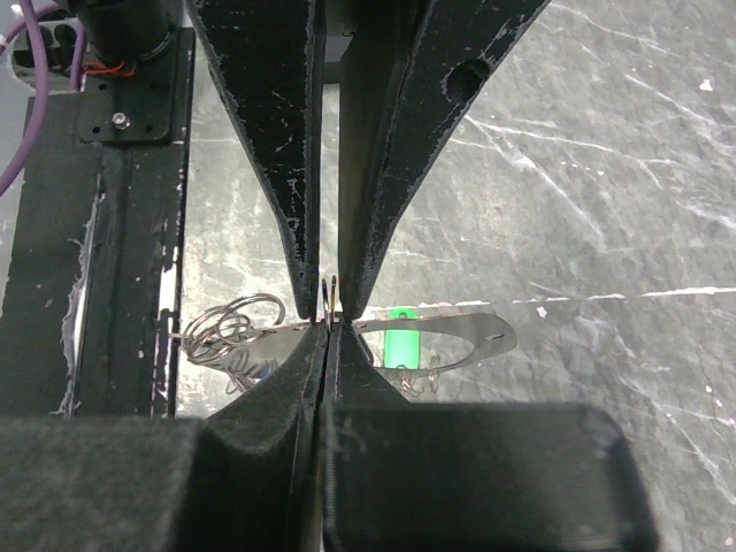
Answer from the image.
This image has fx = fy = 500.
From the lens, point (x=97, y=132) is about 14.9 inches away.
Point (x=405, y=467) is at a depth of 1.2 inches.
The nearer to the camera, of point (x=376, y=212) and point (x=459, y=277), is point (x=376, y=212).
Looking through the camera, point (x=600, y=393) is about 13.4 inches away.
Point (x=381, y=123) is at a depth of 3.8 inches.
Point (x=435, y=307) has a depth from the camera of 13.9 inches.
